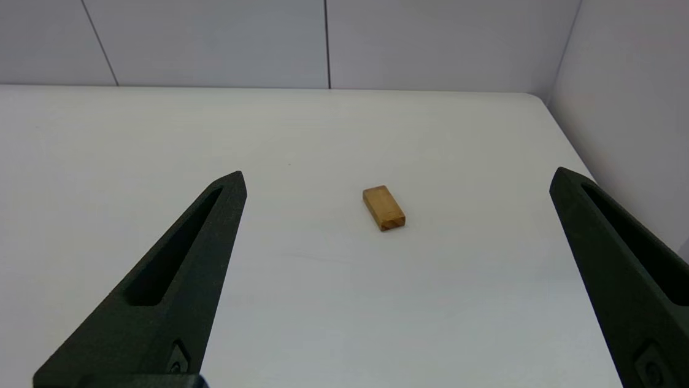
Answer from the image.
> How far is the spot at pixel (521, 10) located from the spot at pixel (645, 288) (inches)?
About 25.5 in, straight-line.
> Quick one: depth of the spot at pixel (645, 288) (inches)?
About 3.1 in.
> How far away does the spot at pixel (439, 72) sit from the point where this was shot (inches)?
That's 27.1 in.
